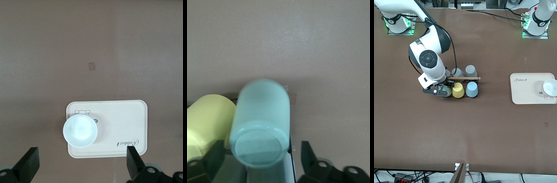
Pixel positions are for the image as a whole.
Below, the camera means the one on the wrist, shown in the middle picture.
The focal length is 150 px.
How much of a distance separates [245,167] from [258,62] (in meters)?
0.179

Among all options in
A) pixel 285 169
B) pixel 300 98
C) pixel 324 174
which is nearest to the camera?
pixel 324 174

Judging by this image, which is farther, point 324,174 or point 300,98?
point 300,98

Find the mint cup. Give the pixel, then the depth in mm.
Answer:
(261, 122), 134 mm

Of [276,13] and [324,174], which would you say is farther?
[276,13]

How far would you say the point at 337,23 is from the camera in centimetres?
26.9

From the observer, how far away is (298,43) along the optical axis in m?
0.275

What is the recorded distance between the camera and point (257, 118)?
0.138 meters

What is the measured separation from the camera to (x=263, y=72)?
284 millimetres

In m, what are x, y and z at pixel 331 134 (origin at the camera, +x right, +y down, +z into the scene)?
(0.110, 0.090, 0.312)

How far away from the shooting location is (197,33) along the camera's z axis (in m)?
0.268

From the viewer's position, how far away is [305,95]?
29.5cm

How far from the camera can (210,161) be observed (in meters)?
0.116

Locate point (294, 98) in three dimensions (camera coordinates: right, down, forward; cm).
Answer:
(3.2, 1.3, 29.5)

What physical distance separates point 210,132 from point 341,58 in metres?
0.254

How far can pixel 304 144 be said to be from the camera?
14.1 centimetres

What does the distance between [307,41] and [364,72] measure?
5.00 inches

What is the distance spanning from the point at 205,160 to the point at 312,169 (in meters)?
0.083
